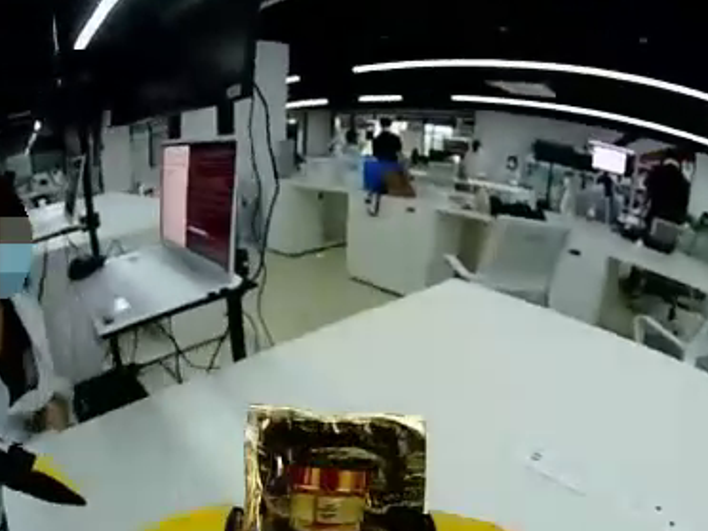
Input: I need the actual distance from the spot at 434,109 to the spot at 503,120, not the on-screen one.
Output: 0.98 meters
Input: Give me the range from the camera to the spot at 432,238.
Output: 2.67 meters
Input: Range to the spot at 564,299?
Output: 2.09 meters
